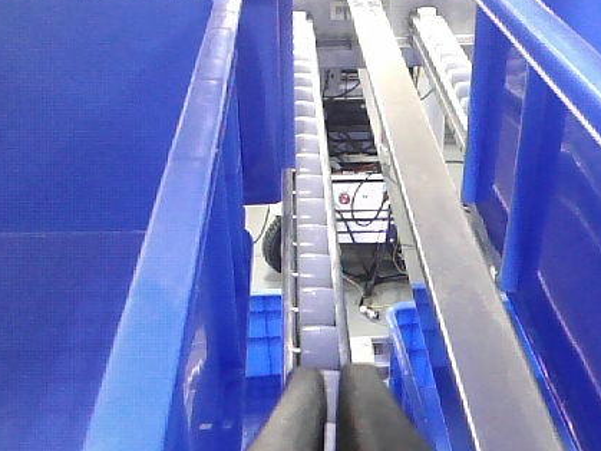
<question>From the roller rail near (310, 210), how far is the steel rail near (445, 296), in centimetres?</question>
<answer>21.8</answer>
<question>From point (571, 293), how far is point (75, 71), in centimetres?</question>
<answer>29.4</answer>
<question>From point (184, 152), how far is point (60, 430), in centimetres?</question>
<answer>17.2</answer>
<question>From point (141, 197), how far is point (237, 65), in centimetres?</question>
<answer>10.3</answer>
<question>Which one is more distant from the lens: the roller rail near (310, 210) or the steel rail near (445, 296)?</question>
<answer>roller rail</answer>
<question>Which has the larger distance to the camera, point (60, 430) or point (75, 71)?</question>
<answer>point (75, 71)</answer>
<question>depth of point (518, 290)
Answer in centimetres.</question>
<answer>40.0</answer>
